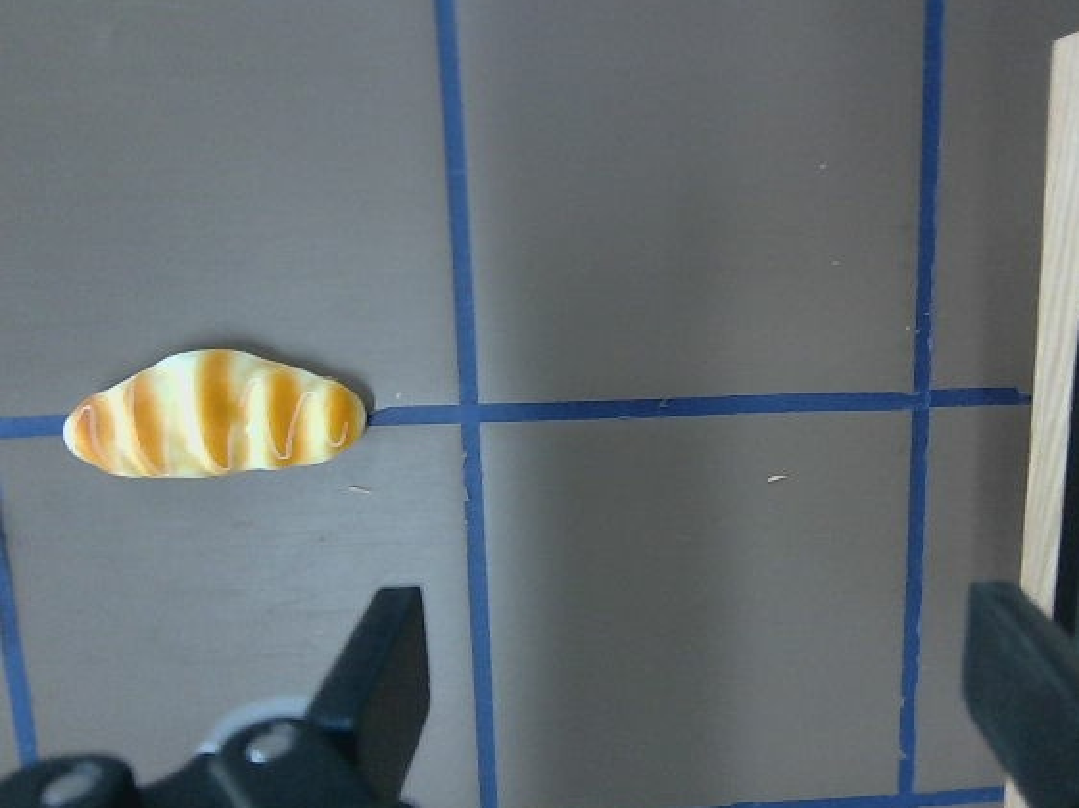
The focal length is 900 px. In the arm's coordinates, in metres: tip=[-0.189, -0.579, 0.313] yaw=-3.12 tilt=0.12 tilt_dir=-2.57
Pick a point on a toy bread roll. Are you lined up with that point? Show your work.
Toy bread roll: at (206, 411)
Going straight down, the gripper lands at: (607, 380)
Offset right in the image ≈ -0.185 m
Offset up in the image ≈ -0.003 m
Image right, in the arm's axes = (cos(yaw), sin(yaw)) = (cos(-3.12), sin(-3.12)) = (-1.000, -0.022)
Image up, in the arm's axes = (-sin(yaw), cos(yaw)) = (0.022, -1.000)
Move = offset right × image right + offset up × image up = -0.185 × (-1.000, -0.022) + (-0.003) × (0.022, -1.000) = (0.185, 0.007) m
New position = tip + move = (-0.189, -0.579) + (0.185, 0.007) = (-0.004, -0.572) m
Distance to move = √(0.185² + 0.007²) = 0.185 m
Lined up (within 0.02 m)? 0.185 ≥ 0.02, so no
